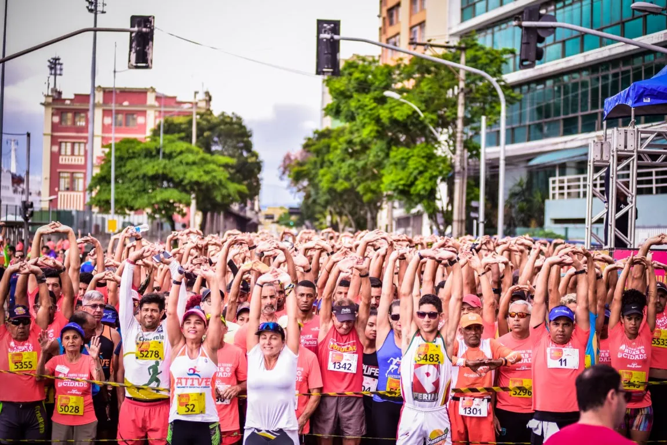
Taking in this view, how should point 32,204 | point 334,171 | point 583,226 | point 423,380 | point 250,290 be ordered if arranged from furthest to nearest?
point 334,171 → point 583,226 → point 32,204 → point 250,290 → point 423,380

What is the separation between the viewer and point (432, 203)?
3172 cm

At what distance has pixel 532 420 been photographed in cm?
727

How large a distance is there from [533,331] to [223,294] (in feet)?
10.7

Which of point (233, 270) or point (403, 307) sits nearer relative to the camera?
point (403, 307)

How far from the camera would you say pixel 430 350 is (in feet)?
22.6

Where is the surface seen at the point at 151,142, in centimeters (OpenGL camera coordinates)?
(-1154, 509, -5116)

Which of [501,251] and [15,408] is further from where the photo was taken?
[501,251]

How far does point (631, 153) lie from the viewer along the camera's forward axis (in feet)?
46.7

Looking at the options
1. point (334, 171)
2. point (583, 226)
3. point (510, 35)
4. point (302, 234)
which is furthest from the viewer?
point (334, 171)

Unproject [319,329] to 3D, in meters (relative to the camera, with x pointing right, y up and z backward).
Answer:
(-0.15, -1.10, -8.27)

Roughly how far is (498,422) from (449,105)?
24168mm

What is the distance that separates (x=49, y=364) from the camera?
304 inches

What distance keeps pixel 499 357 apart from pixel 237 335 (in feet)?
8.36

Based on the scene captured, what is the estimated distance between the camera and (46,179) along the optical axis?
3100 inches

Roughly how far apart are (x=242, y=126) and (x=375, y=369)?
6007 centimetres

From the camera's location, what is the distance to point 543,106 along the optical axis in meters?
35.1

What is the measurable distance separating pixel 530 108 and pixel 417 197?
828 cm

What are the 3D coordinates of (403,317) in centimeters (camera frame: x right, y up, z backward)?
(62, -85, -723)

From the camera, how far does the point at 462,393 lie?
7.73 m

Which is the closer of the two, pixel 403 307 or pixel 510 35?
pixel 403 307

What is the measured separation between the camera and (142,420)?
7316mm

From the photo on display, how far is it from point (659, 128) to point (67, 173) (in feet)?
234
